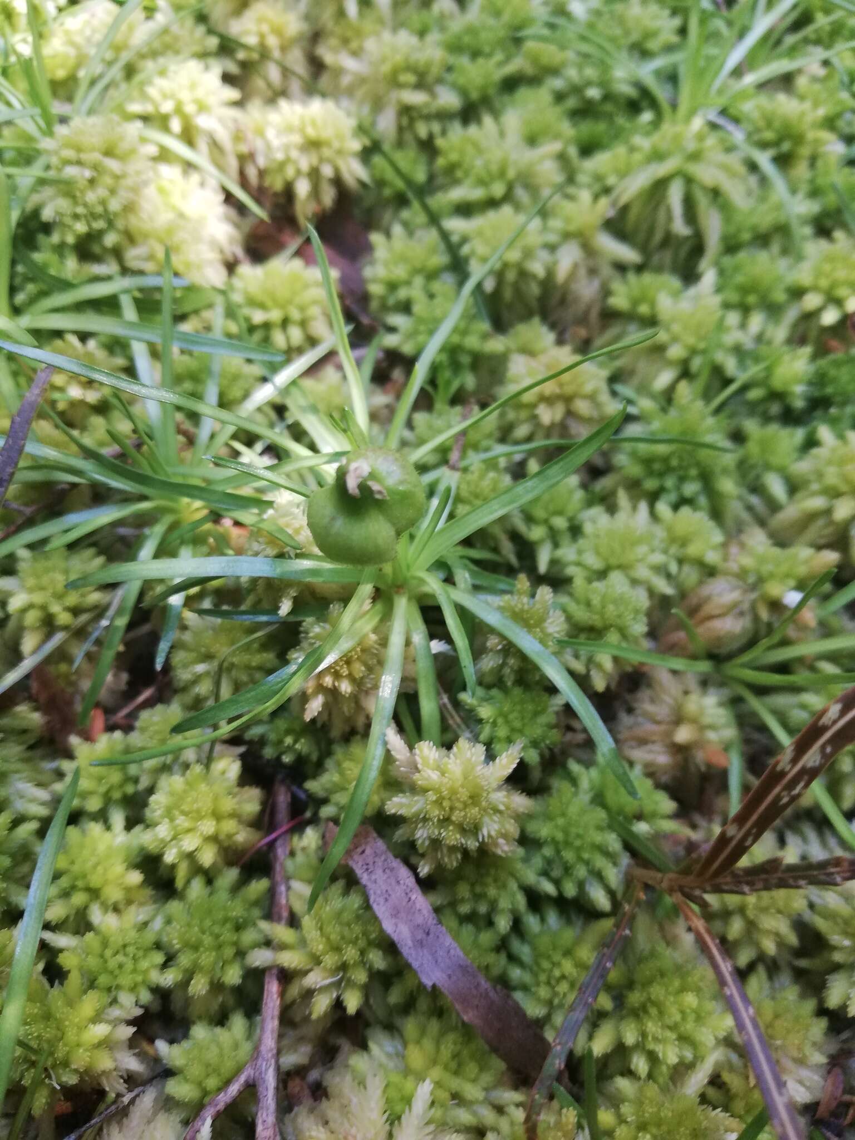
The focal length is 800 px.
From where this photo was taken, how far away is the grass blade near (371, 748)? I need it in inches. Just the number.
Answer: 3.7
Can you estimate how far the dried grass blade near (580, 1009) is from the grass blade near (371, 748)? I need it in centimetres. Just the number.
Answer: 4.0
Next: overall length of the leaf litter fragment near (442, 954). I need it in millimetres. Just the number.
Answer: 38
